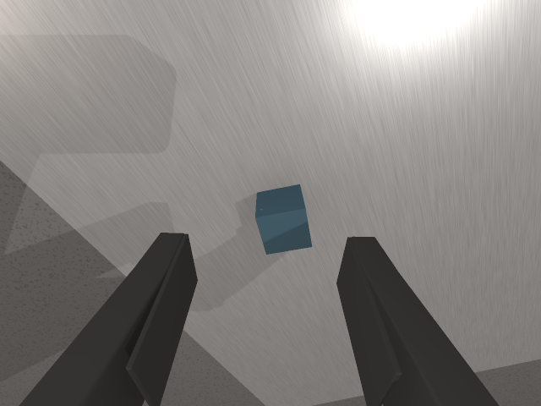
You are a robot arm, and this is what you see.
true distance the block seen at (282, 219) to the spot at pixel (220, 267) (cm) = 6.2
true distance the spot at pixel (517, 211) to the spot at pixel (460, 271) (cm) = 4.4
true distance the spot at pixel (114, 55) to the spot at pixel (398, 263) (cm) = 16.4
